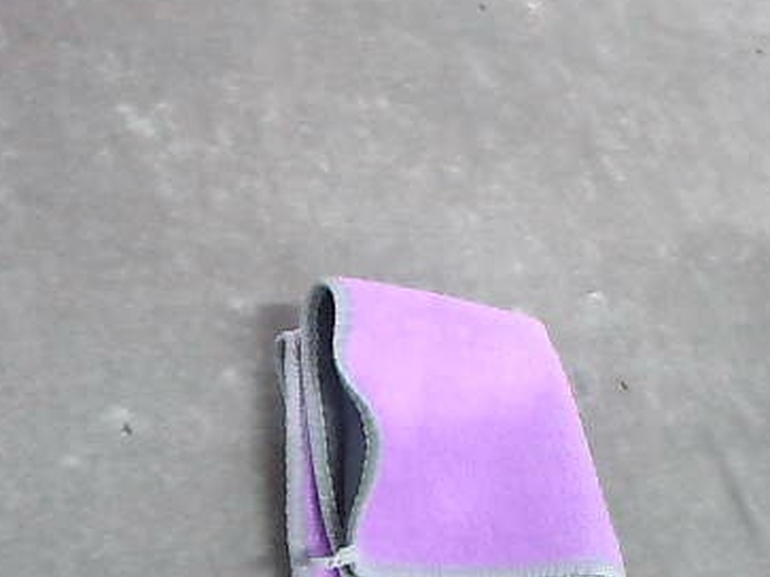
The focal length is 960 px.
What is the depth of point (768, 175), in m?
0.57
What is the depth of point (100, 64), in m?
0.39
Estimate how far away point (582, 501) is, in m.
0.34
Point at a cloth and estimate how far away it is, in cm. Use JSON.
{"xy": [446, 499], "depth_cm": 32.2}
